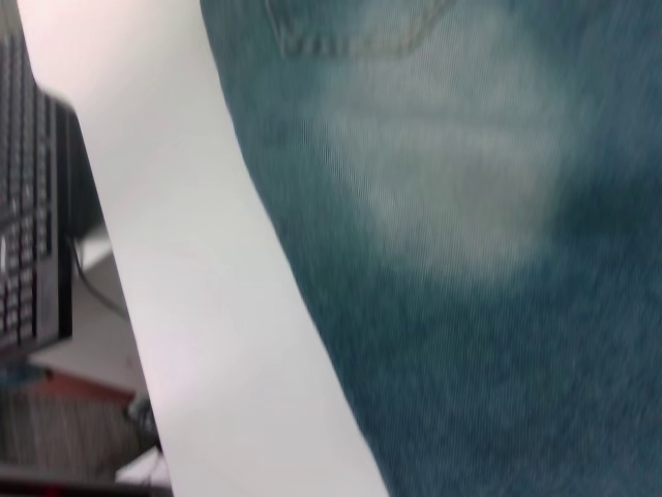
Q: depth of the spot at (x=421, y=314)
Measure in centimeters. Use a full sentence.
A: The camera is separated from the spot at (x=421, y=314) by 24.1 centimeters.
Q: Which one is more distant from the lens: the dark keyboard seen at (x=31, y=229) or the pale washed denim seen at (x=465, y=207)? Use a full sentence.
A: Of the dark keyboard seen at (x=31, y=229) and the pale washed denim seen at (x=465, y=207), the one with the larger depth is the dark keyboard.
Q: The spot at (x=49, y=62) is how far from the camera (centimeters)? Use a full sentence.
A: The distance from the camera to the spot at (x=49, y=62) is 41.5 centimeters.
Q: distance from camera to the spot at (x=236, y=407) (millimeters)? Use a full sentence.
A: Relative to the camera, the spot at (x=236, y=407) sits at a depth of 263 millimeters.
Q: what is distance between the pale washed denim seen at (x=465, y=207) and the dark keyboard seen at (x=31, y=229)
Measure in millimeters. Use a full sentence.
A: Measured in 3D, the distance from the pale washed denim seen at (x=465, y=207) to the dark keyboard seen at (x=31, y=229) is 550 millimeters.
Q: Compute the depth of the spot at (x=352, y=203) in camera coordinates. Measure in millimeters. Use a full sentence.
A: The camera sees the spot at (x=352, y=203) at a depth of 273 millimeters.
